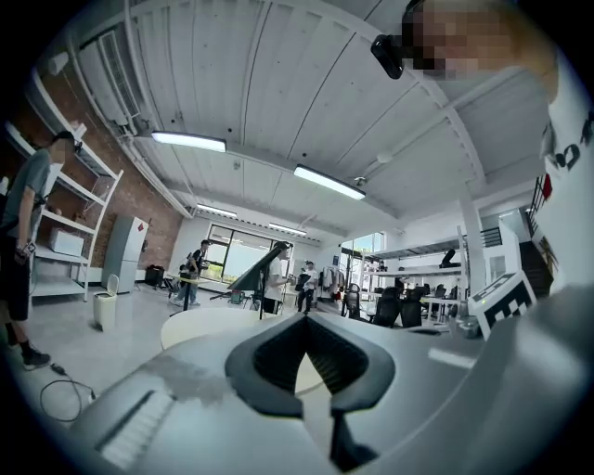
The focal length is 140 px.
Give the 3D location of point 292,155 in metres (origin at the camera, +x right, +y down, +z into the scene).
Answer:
(-0.105, -1.225, 1.857)

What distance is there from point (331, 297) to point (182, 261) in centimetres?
538.1

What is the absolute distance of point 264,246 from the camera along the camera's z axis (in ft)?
15.503

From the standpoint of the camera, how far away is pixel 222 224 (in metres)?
4.433

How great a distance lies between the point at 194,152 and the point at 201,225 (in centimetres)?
296.4

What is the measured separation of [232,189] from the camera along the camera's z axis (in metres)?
2.966

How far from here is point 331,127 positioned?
1341mm

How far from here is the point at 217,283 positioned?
4.175m

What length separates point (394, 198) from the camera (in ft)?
7.514

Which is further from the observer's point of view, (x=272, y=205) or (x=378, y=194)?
(x=272, y=205)

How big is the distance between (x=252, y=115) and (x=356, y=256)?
494.4 cm

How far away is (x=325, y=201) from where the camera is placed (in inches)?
114.76

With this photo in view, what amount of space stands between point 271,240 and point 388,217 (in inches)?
142.11

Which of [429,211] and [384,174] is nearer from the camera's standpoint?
[384,174]

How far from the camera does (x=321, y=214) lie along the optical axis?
3.507 metres

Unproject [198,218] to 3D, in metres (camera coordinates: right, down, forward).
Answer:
(-3.513, -0.722, 4.187)

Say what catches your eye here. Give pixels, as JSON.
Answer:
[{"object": "lamp", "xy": [262, 270]}]

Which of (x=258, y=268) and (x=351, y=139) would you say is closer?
(x=258, y=268)
